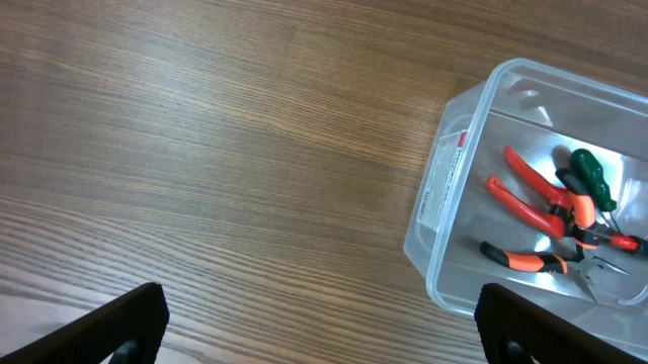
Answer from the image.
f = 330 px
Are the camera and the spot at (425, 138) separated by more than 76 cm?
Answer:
No
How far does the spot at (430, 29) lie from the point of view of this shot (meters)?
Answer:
Roughly 0.316 m from the viewpoint.
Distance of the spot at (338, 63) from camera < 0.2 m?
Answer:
No
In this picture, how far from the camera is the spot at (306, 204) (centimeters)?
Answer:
Roughly 32.1 cm.
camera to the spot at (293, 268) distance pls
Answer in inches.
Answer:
Around 12.8 in.
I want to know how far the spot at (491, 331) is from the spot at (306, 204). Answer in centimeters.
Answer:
That's roughly 24.2 cm.
